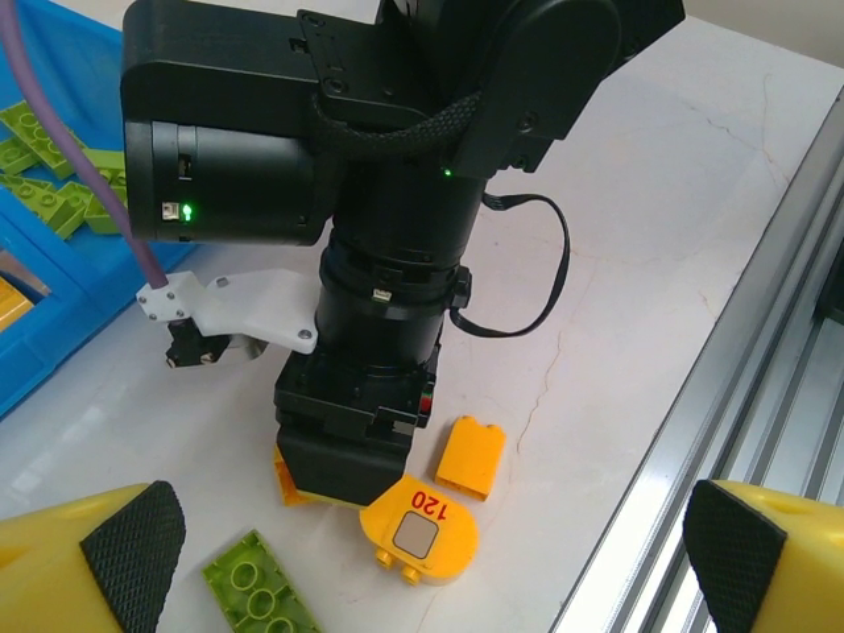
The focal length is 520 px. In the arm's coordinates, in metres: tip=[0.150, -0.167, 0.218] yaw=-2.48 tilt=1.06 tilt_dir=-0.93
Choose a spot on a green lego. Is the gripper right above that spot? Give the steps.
Green lego: pixel (257, 594)
Going straight down, the gripper lands at: (417, 616)
Offset right in the picture ≈ -0.077 m
Offset up in the picture ≈ 0.007 m
Picture right, in the arm's axes = (cos(yaw), sin(yaw)) = (cos(-2.48), sin(-2.48)) = (-0.789, -0.614)
Picture up, in the arm's axes = (-sin(yaw), cos(yaw)) = (0.614, -0.789)
Move = offset right * picture right + offset up * picture up = -0.077 * (-0.789, -0.614) + 0.007 * (0.614, -0.789) = (0.065, 0.042) m
New position = tip + move = (0.150, -0.167) + (0.065, 0.042) = (0.215, -0.125) m
Length of the move = sqrt(0.065^2 + 0.042^2) = 0.077 m
Lined up (within 0.02 m)? 0.077 >= 0.02, so no
